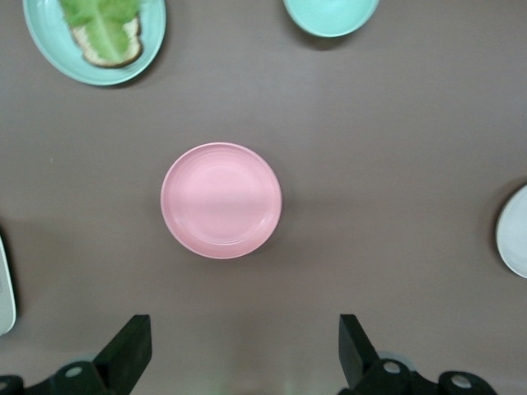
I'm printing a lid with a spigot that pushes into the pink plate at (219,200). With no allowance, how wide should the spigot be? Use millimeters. 187 mm.
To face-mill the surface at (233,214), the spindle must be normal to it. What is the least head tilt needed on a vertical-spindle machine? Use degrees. 1°.
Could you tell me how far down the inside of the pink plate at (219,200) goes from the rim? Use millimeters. 20 mm.
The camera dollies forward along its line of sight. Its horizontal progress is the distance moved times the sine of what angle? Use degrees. 13°.
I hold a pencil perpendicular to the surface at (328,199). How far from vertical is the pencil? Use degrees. 0°.
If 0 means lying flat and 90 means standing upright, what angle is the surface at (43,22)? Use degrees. 24°.
